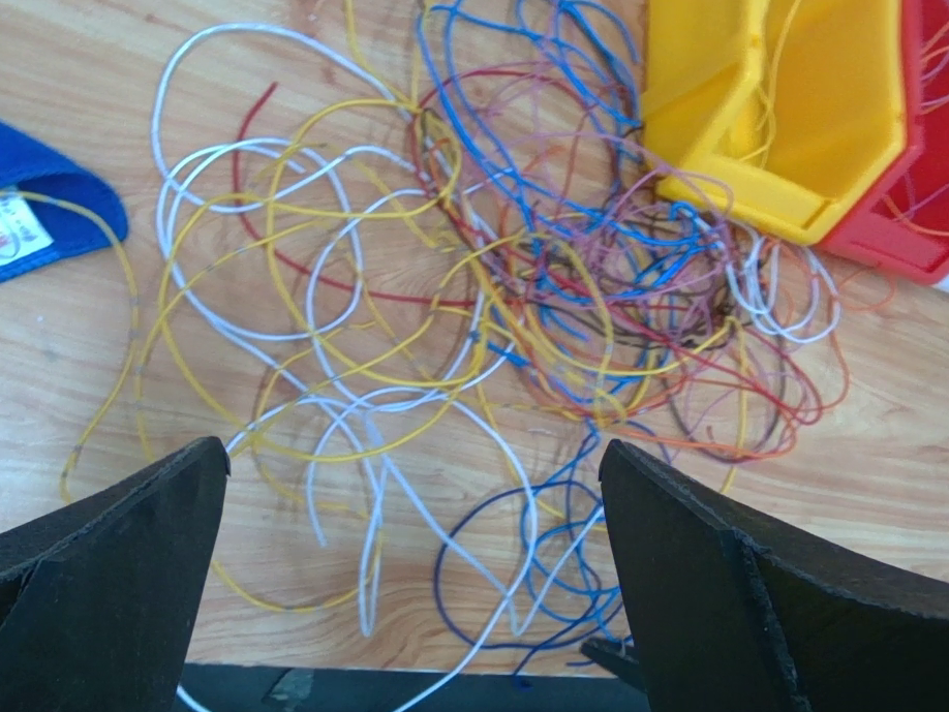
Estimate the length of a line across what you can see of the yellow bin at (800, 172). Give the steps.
Physical size ~ 13.5 cm
Edge pixels: (643, 121), (905, 121)
Size in the image = 905 - 643 = 262 px
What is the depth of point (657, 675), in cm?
11.6
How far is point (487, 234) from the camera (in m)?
0.33
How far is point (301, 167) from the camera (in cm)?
29.5
